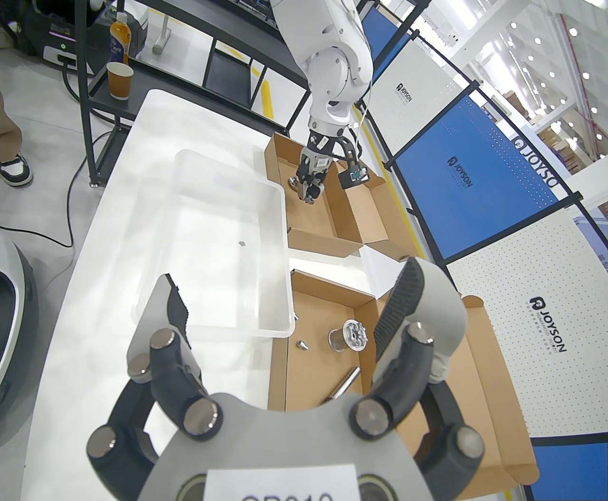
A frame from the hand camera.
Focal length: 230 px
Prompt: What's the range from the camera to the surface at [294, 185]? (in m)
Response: 0.592

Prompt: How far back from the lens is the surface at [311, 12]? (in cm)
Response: 30.4

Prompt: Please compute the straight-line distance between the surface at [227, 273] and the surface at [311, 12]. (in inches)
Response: 16.7

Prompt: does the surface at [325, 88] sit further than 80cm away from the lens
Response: No.

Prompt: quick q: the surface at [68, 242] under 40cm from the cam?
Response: No.

